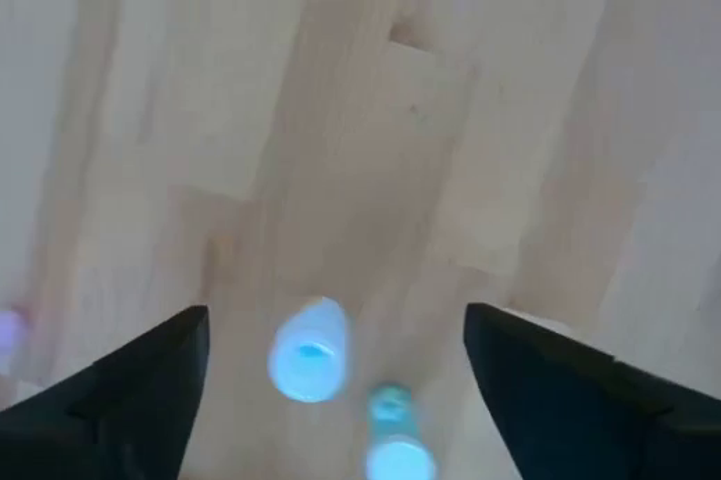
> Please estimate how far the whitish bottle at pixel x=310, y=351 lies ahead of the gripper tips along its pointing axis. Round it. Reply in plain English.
6 centimetres in the pointing direction.
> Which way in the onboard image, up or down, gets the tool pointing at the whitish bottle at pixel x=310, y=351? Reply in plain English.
The answer is down.
